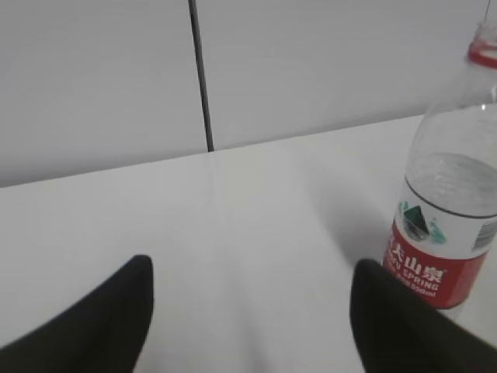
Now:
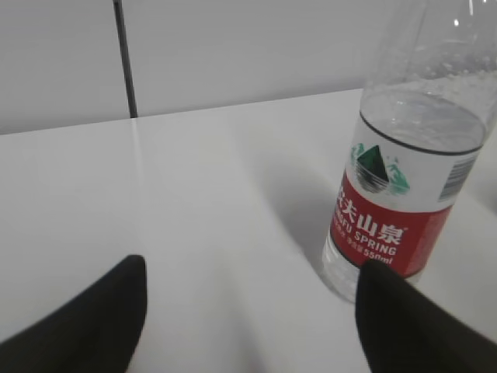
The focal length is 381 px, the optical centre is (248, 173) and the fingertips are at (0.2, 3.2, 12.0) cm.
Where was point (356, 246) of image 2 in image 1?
[405, 281]
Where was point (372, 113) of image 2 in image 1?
[414, 180]
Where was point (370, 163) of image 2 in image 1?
[413, 218]
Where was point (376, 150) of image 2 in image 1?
[418, 209]
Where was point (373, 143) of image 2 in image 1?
[415, 203]
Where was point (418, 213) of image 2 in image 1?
[455, 259]
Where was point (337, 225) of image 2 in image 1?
[389, 261]
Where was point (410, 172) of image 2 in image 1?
[446, 229]
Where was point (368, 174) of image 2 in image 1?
[412, 226]
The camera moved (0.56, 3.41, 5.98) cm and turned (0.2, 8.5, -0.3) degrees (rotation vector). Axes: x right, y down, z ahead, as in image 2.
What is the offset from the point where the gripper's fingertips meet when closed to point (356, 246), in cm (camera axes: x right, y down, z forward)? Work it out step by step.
Same point in image 1: (405, 281)
Lens distortion: small
Corrected for the turn = (405, 281) rotated by (-0.2, -8.5, 0.3) degrees = (342, 278)
Parallax in y = 278 - 246 = 32 px
Pixels from centre = 278 - 173 = 105 px
Depth = (focal length · move down - pixels from centre · move ahead) / parallax = (381 · 3.41 - 105 · 5.98) / 32 = (1299.21 - 627.9) / 32 = 671.31 / 32 = 21.0 cm
Right of the camera = (x - centre x) · depth / focal length = (356 - 248) · 21.0 / 381 = 6.0 cm
Down from the camera = (y - centre y) · depth / focal length = (246 - 173) · 21.0 / 381 = 4.0 cm
Offset = (right, down, depth) - fingertips = (6.0, 4.0, 21.0) - (0.2, 3.2, 12.0) = (5.8, 0.8, 9.0) cm
Between the fingers? no
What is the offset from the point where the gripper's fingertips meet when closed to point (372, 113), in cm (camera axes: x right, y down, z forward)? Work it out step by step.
Same point in image 1: (414, 180)
Lens distortion: small
Corrected for the turn = (414, 180) rotated by (-0.2, -8.5, 0.3) degrees = (350, 182)
Parallax in y = 182 - 113 = 69 px
Pixels from centre = 182 - 173 = 9 px
Depth = (focal length · move down - pixels from centre · move ahead) / parallax = (381 · 3.41 - 9 · 5.98) / 69 = (1299.21 - 53.82) / 69 = 1245.39 / 69 = 18.0 cm
Right of the camera = (x - centre x) · depth / focal length = (372 - 248) · 18.0 / 381 = 5.9 cm
Down from the camera = (y - centre y) · depth / focal length = (113 - 173) · 18.0 / 381 = -2.8 cm
Offset = (right, down, depth) - fingertips = (5.9, -2.8, 18.0) - (0.2, 3.2, 12.0) = (5.7, -6.0, 6.0) cm
Between the fingers? no
